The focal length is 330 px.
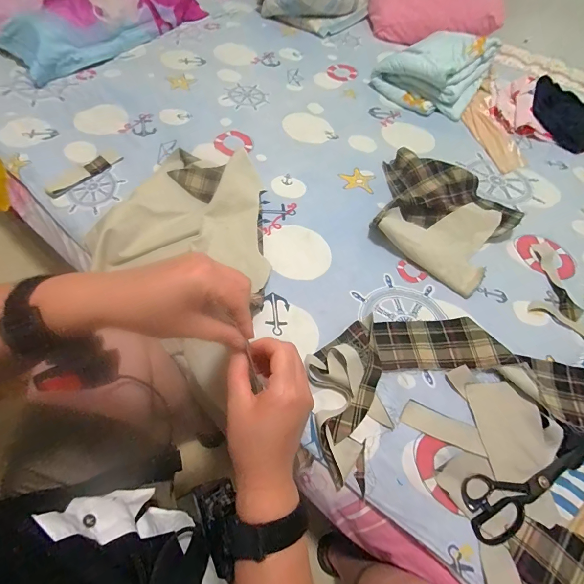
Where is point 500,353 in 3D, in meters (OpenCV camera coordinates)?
(0.380, 0.113, 0.594)

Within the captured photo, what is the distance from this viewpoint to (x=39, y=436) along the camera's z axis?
1.358 feet

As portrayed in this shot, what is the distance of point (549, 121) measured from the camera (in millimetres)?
1027

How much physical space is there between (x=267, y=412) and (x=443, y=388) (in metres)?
0.421

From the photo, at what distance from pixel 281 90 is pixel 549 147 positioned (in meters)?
0.848

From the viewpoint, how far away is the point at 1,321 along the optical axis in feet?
0.818

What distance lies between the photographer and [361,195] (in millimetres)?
818

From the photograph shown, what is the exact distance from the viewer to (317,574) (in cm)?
68.8

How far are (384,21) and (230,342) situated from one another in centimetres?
158.1

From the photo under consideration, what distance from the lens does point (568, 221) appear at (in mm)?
838

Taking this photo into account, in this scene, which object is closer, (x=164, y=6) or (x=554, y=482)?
(x=554, y=482)

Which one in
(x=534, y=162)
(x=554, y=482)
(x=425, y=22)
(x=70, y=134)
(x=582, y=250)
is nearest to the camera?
(x=554, y=482)

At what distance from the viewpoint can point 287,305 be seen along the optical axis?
65.7 centimetres

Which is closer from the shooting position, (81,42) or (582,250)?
(582,250)

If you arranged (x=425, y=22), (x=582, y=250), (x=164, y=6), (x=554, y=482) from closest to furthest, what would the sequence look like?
(x=554, y=482), (x=582, y=250), (x=164, y=6), (x=425, y=22)

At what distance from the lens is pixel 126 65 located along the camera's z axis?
3.485ft

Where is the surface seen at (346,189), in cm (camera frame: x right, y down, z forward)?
(13.9, -26.3, 83.6)

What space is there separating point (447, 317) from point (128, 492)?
602mm

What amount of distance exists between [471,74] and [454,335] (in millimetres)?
989

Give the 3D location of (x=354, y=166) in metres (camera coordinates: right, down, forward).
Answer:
(0.171, -0.342, 0.885)

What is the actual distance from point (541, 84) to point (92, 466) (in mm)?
1588

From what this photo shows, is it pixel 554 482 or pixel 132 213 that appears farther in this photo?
pixel 132 213

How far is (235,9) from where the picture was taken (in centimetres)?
136.5
